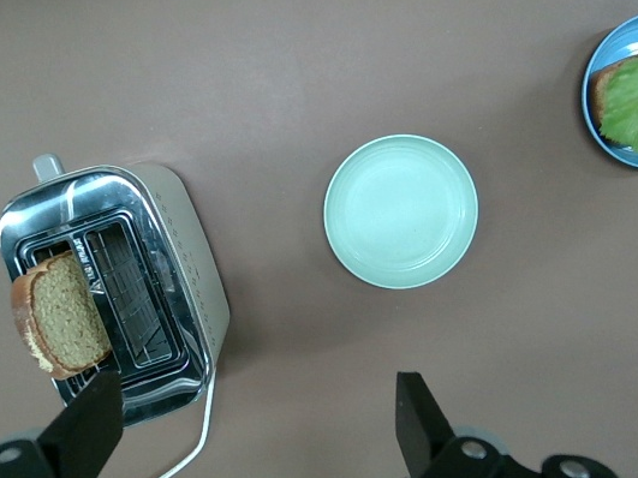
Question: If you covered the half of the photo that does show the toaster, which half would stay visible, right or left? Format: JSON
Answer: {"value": "right"}

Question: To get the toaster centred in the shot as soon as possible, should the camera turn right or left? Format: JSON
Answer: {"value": "left"}

